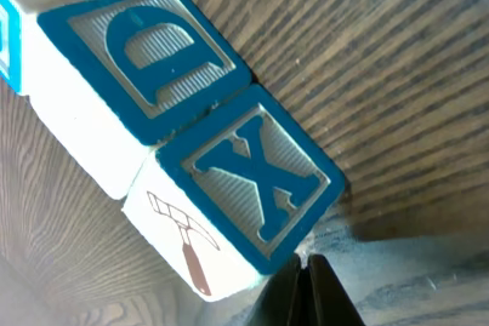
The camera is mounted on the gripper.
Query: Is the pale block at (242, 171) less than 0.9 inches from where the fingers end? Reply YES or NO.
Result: NO
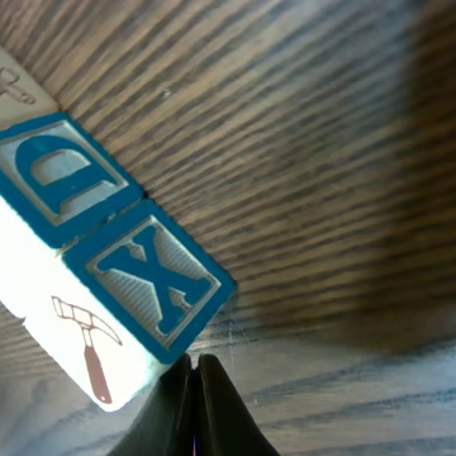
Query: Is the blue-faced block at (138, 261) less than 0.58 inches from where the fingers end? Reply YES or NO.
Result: NO
